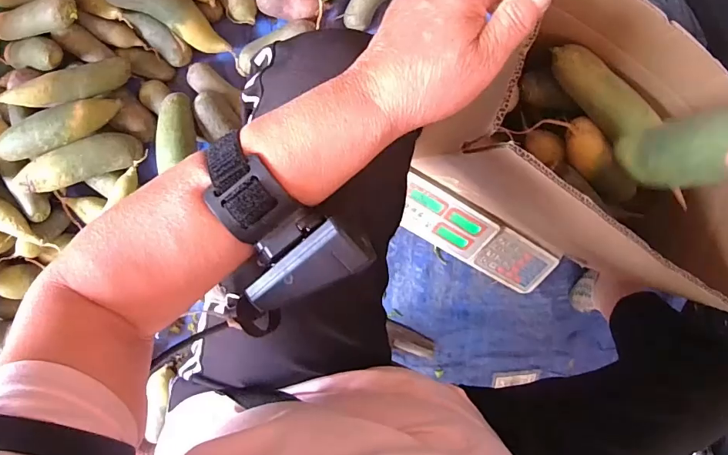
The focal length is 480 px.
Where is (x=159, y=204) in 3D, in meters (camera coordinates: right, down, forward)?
(-0.105, -0.010, 0.228)

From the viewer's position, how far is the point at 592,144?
488mm

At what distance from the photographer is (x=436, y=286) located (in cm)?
78.6

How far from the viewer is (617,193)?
21.03 inches

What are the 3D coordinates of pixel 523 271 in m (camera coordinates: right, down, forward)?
(0.267, 0.078, 0.766)

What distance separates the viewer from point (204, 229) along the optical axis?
230mm

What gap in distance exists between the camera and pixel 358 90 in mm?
230

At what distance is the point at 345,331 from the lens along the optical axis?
1.184ft

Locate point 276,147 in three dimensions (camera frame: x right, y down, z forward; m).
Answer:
(-0.043, -0.039, 0.228)

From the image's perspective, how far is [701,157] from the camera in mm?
302

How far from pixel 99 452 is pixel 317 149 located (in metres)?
0.18

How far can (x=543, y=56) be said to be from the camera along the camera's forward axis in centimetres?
48.6

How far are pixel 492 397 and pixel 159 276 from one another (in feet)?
2.91

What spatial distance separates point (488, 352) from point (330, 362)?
20.72 inches

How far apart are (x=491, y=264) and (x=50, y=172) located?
0.71 m

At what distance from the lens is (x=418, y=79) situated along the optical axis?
8.77 inches

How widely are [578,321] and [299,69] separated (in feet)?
2.59
